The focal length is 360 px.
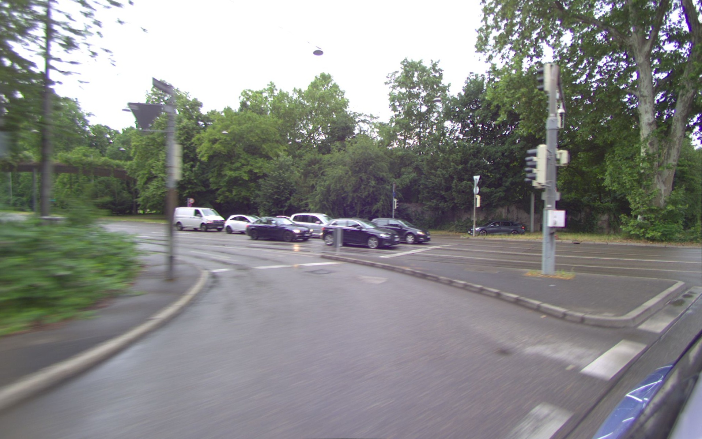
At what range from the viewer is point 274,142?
48500 millimetres

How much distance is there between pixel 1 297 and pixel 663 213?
29958 millimetres

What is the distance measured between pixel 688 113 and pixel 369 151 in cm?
2213

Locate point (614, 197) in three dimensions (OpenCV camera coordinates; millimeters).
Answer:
(27774, -1744, 37597)

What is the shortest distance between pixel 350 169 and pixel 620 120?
21020 mm

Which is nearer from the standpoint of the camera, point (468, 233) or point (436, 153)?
point (468, 233)

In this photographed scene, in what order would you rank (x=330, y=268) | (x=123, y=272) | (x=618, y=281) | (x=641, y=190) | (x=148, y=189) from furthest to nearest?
(x=148, y=189), (x=641, y=190), (x=330, y=268), (x=123, y=272), (x=618, y=281)

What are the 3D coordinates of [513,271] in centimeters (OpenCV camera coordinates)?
(442, 143, 960)

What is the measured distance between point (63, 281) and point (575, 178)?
42.7 meters

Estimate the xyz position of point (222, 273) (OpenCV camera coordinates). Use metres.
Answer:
(-3.44, 1.54, 10.10)

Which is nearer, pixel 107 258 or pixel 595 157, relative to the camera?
pixel 107 258

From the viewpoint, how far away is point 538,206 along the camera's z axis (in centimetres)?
3669

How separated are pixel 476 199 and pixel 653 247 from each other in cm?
1474

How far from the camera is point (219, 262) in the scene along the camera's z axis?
41.9ft

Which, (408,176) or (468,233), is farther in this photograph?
(408,176)

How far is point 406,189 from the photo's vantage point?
40.3 metres

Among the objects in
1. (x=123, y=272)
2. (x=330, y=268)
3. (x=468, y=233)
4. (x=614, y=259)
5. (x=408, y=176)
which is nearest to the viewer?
(x=123, y=272)

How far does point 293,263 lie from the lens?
1212cm

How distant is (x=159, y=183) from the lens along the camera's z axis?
156ft

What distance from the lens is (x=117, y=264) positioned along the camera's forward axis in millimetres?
8387

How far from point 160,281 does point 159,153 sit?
2063 inches

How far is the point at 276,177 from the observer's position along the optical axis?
4270cm

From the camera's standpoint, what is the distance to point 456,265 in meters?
11.0
